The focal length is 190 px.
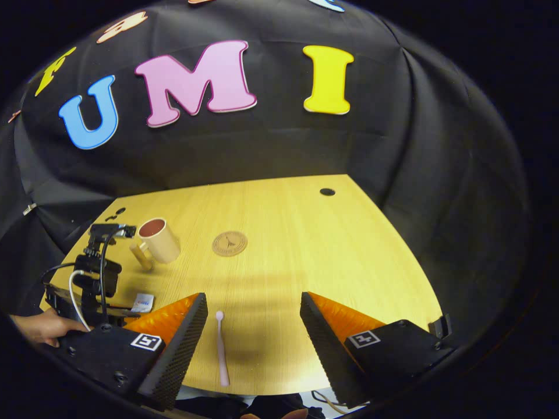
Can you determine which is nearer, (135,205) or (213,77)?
(213,77)

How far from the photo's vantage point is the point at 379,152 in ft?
2.170

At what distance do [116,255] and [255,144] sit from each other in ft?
2.006

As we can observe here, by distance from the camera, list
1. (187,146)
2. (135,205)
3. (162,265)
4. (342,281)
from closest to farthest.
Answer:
(342,281), (162,265), (187,146), (135,205)

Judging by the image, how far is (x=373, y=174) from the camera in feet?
2.448

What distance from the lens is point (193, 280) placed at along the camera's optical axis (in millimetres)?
335

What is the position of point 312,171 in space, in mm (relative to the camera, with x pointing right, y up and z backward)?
(132, 167, -711)

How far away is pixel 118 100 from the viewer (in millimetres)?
333

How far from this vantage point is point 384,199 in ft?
2.522

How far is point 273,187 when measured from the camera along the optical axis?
0.672 m

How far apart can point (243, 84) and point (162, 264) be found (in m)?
0.605

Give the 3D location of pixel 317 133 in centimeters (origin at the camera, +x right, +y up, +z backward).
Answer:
(14.0, 29.2, -58.8)

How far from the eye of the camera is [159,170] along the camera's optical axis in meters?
0.593

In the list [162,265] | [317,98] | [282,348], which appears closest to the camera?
[282,348]

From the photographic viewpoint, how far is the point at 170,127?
0.479 metres

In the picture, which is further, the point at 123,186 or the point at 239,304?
the point at 123,186

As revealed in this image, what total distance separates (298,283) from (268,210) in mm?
273

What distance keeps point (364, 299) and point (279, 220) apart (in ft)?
1.030

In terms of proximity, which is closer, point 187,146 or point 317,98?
point 317,98

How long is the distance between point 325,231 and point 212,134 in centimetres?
47.9

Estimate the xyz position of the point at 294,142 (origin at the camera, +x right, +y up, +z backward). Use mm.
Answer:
(61, 261, -609)

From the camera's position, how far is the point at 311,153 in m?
0.649

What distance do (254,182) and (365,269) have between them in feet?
1.732
